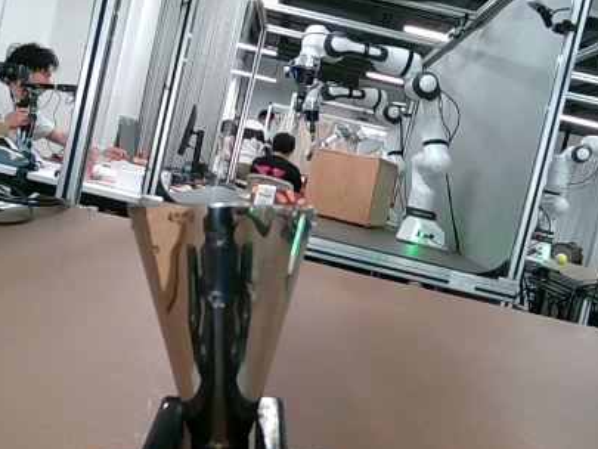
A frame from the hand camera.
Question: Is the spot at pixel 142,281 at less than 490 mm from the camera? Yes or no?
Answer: no

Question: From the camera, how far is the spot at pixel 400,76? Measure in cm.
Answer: 232.2 cm

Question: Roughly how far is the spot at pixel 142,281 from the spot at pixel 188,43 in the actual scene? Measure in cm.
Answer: 130.6 cm

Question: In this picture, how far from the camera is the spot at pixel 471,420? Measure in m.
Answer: 0.487 m

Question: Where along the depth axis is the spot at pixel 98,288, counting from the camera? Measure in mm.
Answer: 600 mm

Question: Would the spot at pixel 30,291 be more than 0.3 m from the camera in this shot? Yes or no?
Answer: yes

